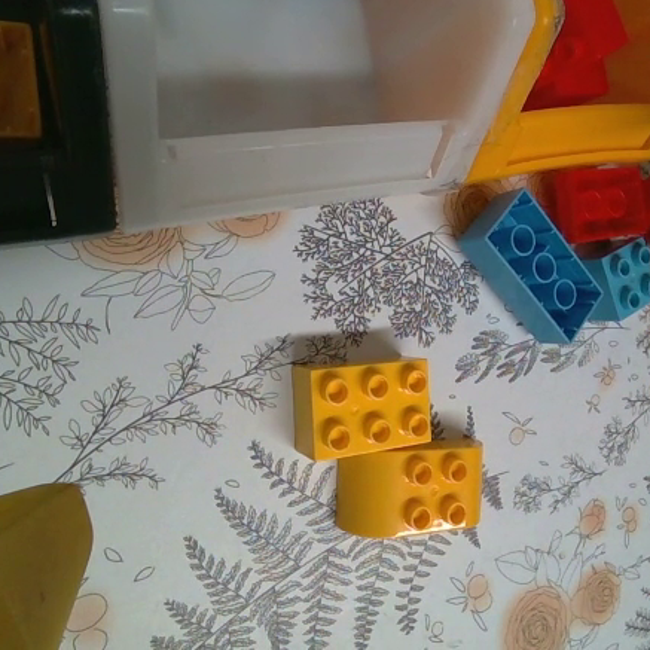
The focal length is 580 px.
(1) Is the small blue brick at (513, 244) close enough for the gripper's fingertips, given they can travel 3 in at most?
Options: Yes | No
Solution: No
(2) Image-space vertical direction needed to move the white bin at (272, 85) onto the small blue brick at (513, 244): up or down?
Options: up | down
Solution: down
(3) Across the image, toward the small blue brick at (513, 244), which way does the white bin at (272, 85) need to go? Left or right?
Options: right | left
Solution: right
